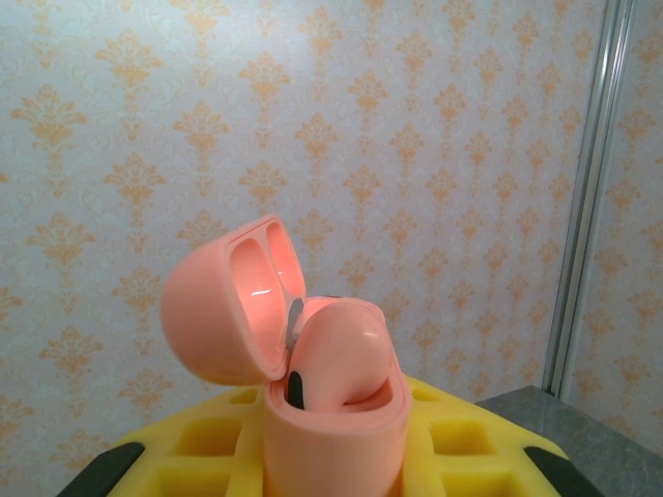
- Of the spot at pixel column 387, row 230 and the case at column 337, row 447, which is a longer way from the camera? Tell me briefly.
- The spot at pixel column 387, row 230, it's more distant.
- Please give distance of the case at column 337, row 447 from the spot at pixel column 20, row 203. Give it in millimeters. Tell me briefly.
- Around 462 millimeters.
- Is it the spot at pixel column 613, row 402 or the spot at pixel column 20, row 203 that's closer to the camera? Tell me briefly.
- It's the spot at pixel column 20, row 203.
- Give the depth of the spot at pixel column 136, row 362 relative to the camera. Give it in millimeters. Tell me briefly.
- The spot at pixel column 136, row 362 sits about 475 millimeters away.
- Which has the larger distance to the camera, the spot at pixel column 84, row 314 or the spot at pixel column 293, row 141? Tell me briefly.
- It's the spot at pixel column 293, row 141.
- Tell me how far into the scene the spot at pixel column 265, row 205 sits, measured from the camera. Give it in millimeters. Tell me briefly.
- It's about 508 millimeters away.
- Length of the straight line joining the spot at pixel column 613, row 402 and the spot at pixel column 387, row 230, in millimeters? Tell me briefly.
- Around 574 millimeters, point to point.
